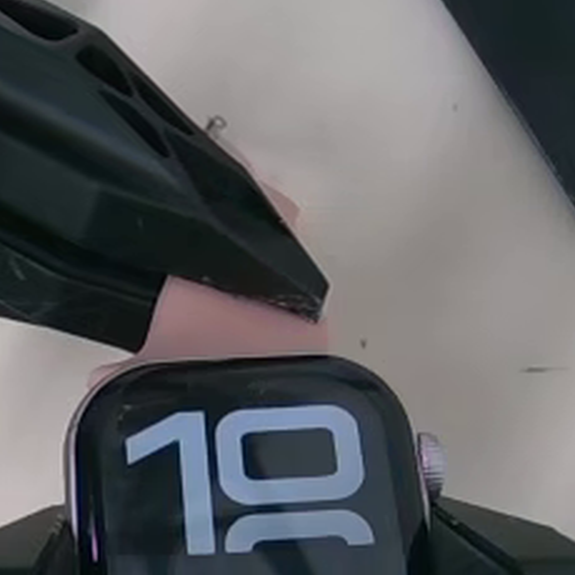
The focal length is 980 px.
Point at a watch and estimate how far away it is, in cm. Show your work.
Position in the image: (251, 496)
Opposite edges: (77, 574), (432, 556)
Apparent span = sqrt((432 - 77)^2 + (574 - 556)^2) = 355 px
Actual span: about 3.3 cm
Distance = focal length * actual span / apparent span = 980 * 3.3 / 355 = 9.1 cm
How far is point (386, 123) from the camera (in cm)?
19.2
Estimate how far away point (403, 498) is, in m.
0.092
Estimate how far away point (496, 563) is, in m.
0.079
